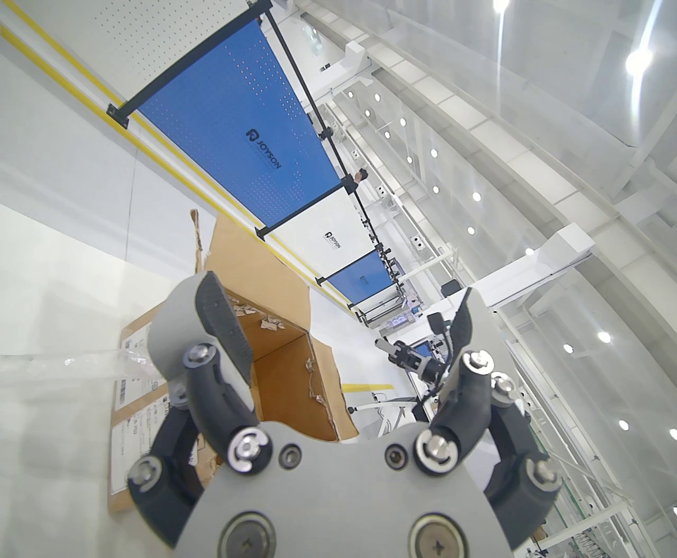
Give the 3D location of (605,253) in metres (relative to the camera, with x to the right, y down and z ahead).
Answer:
(6.093, -0.604, 5.506)

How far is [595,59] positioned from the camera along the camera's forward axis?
15.520ft

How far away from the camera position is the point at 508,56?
631.2 centimetres

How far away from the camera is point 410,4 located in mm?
7499

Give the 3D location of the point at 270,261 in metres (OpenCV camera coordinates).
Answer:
(-0.148, -0.036, 0.503)

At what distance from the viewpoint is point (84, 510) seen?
8.83 inches

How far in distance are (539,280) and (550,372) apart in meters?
3.63

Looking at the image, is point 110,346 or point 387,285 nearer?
point 110,346

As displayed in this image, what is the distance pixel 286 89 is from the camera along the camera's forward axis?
68.21 inches

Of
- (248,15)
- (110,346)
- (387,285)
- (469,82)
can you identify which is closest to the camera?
(110,346)

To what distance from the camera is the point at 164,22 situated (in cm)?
124.4

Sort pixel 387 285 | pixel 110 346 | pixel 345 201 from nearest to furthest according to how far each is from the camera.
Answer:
pixel 110 346 < pixel 345 201 < pixel 387 285

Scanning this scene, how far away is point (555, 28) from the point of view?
5.00 meters

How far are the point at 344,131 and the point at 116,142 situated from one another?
9.42 m

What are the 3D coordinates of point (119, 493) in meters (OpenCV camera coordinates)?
(-0.250, 0.238, 0.254)

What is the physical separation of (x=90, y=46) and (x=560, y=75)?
8771 mm

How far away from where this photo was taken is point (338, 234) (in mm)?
3222

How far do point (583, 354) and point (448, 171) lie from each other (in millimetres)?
7027

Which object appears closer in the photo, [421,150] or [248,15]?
[248,15]

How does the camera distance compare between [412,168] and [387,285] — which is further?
[412,168]

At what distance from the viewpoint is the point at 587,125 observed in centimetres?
562.8

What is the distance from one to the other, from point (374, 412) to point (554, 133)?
8.26 meters

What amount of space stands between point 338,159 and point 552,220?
7.14 meters
